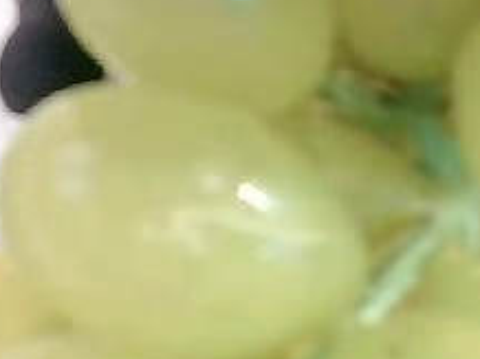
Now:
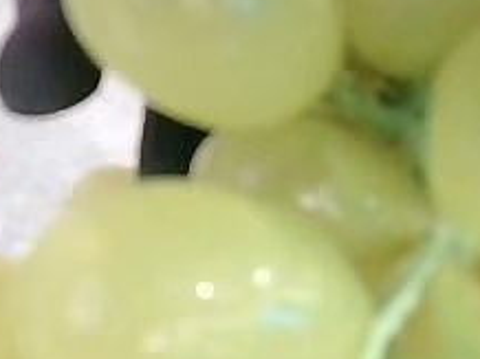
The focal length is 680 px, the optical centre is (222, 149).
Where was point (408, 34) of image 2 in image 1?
moved
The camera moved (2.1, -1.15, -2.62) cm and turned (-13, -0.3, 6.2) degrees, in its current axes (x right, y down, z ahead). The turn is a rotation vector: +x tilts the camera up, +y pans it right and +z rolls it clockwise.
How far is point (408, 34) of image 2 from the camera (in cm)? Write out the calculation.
Match in image 1: it moved, so can't triangulate
Depth by eye: about 9.2 cm
